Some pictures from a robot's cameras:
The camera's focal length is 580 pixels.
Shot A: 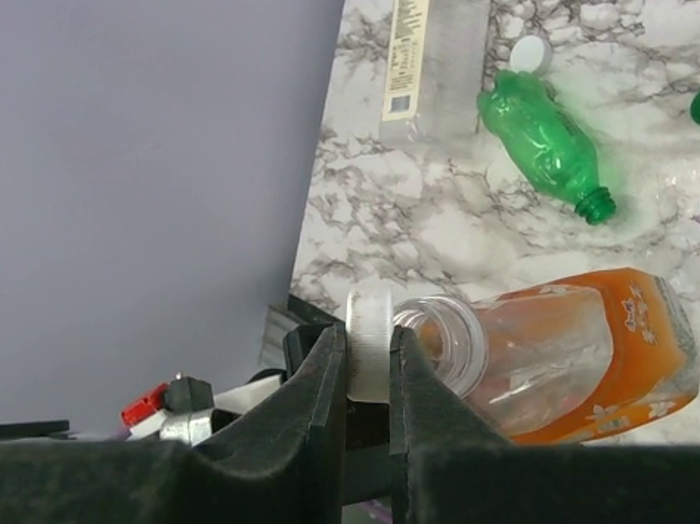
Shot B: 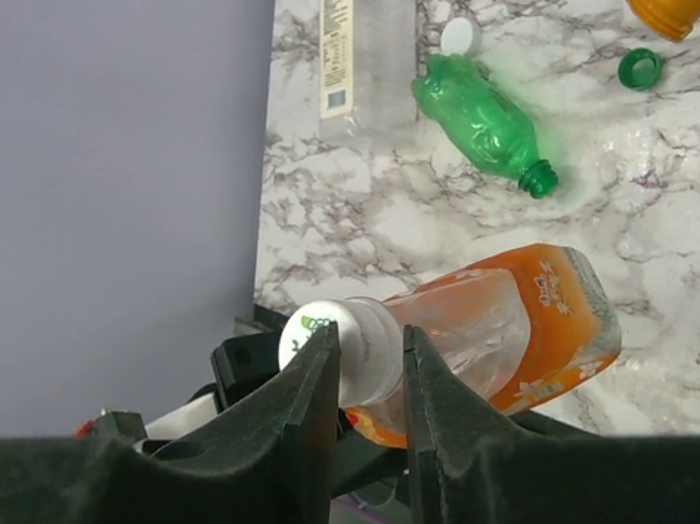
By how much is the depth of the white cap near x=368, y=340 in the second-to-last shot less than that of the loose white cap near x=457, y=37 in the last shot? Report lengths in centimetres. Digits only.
40.0
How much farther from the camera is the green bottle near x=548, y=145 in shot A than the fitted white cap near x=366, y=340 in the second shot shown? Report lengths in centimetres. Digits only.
32.3
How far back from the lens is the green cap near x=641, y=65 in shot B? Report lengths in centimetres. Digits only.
43.0
